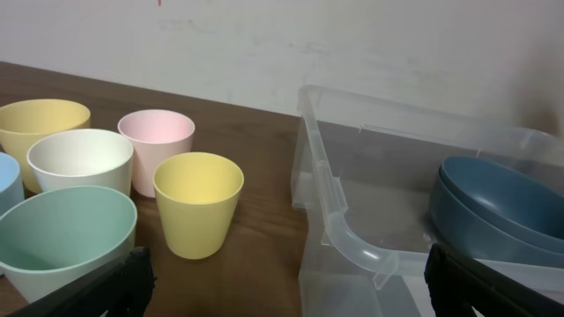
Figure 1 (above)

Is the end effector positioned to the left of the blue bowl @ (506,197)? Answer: Yep
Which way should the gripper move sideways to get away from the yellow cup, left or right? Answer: Right
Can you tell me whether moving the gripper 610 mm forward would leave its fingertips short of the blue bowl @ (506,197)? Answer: Nope
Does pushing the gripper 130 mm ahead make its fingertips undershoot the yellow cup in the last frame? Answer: Yep
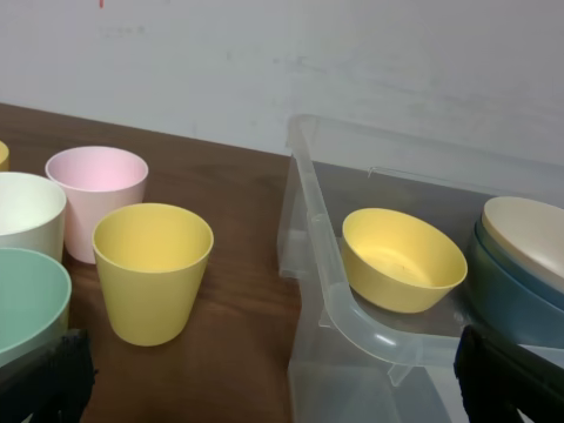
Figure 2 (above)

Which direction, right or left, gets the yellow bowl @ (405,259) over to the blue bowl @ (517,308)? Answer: Right
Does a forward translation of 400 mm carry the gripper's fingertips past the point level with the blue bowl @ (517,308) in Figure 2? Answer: Yep
